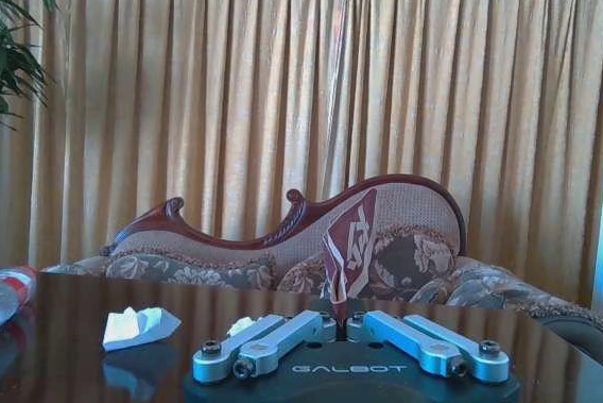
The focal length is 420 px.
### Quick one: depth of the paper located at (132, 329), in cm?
46.9

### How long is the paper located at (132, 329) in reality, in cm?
8.2

